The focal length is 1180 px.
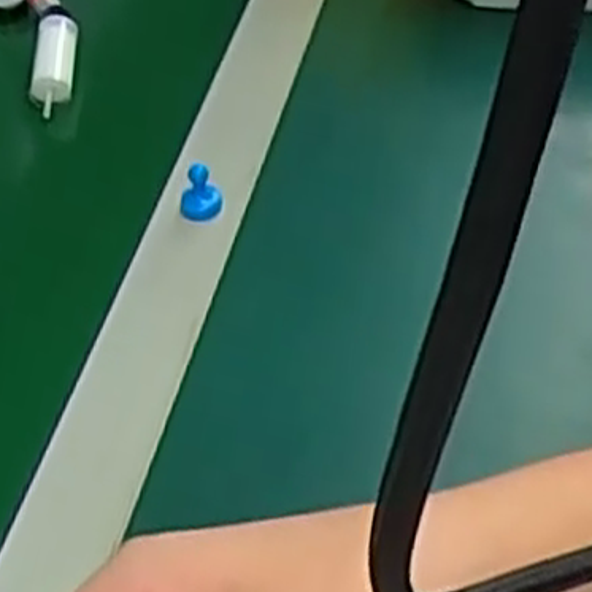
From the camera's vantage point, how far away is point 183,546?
0.989ft

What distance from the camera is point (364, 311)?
51.4cm

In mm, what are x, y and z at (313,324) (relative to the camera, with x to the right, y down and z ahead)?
(7, 12, 515)

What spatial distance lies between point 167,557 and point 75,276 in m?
0.492

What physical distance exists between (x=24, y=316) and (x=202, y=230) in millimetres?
291

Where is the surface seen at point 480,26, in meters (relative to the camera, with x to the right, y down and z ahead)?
(0.097, -0.142, 0.623)

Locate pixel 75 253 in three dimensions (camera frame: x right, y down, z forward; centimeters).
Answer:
(-14.3, -2.8, 76.1)

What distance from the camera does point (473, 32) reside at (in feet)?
2.029

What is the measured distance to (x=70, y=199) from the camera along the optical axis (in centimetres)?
74.3

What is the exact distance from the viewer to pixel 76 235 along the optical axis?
0.754 metres

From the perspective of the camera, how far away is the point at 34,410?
81.2 cm

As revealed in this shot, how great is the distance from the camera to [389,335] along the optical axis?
0.510 m

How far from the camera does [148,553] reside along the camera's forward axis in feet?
0.990

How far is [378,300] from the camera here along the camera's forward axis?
0.517 m
